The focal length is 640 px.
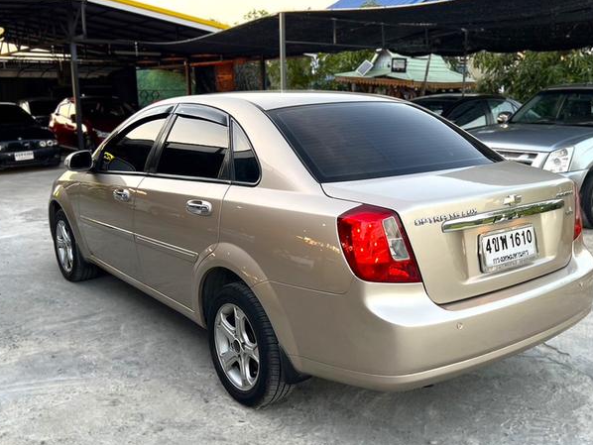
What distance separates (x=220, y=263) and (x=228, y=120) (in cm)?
77

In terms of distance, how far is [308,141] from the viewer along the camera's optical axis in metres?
3.11

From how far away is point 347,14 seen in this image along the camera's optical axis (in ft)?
28.9

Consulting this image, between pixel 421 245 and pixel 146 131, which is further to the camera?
pixel 146 131

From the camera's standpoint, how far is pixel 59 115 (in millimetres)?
17353

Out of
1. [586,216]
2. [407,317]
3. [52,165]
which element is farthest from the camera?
[52,165]

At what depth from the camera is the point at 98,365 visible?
379 centimetres

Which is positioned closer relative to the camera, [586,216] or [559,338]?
[559,338]

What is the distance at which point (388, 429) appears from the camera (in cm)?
302

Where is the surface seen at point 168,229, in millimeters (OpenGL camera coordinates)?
(-730, -39, -3652)

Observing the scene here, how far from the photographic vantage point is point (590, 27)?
32.5 feet

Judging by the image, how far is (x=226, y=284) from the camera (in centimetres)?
322

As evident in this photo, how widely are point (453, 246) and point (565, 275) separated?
2.64 feet

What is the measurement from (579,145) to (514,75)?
29.9 feet

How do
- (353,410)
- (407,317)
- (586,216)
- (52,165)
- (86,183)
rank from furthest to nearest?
(52,165) > (586,216) > (86,183) > (353,410) > (407,317)

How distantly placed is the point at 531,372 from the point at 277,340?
1.57 m

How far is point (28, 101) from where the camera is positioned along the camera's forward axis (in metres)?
23.0

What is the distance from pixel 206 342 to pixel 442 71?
17953 millimetres

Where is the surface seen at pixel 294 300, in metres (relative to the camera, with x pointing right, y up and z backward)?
(-0.01, -0.34, -2.76)

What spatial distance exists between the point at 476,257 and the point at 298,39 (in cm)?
950

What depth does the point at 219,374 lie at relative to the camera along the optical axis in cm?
339

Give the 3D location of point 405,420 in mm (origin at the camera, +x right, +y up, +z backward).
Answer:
(527, -961, -3089)

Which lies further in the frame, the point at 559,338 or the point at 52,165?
the point at 52,165
